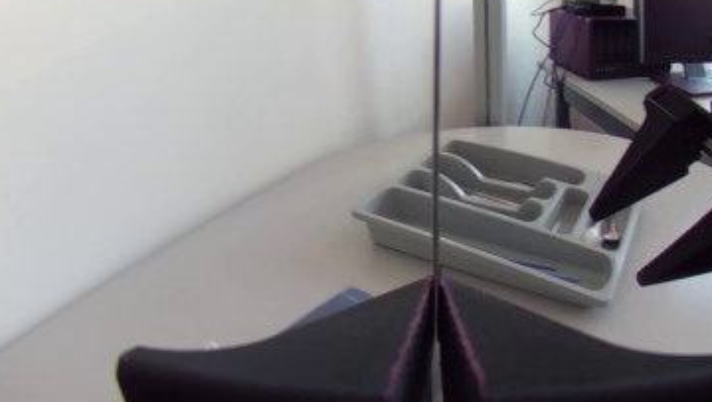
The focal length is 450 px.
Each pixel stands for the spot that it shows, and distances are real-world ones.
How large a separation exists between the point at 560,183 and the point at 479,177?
0.138 metres

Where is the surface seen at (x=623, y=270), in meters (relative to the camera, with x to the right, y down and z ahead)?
(0.339, 0.096, 0.499)

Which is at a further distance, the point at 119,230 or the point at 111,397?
the point at 119,230

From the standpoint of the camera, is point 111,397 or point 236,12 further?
point 236,12

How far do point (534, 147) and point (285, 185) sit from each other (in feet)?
1.644

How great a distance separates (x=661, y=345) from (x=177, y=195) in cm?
73.7

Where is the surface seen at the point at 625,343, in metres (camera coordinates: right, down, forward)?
(0.281, 0.160, 0.401)

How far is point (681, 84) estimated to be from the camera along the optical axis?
1.069 meters

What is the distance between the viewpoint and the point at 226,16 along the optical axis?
70.6cm

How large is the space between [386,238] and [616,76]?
1.032 meters

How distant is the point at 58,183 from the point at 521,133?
88.9cm

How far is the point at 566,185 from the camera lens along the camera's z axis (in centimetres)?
61.9

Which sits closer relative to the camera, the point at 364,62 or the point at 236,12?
the point at 236,12

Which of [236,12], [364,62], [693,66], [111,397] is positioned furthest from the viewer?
[693,66]

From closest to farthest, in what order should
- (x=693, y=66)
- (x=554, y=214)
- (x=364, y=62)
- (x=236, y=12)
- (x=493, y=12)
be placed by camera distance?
(x=554, y=214) → (x=236, y=12) → (x=493, y=12) → (x=364, y=62) → (x=693, y=66)

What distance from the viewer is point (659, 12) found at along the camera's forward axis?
0.906 meters

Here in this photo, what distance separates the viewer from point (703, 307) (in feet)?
1.332

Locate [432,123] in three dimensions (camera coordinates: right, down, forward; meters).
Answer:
(0.211, -0.215, 1.227)

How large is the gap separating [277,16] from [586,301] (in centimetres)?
69.4

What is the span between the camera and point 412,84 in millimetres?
1122

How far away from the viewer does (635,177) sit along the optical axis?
222 millimetres

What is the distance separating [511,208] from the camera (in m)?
0.625

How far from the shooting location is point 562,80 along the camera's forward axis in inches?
49.98
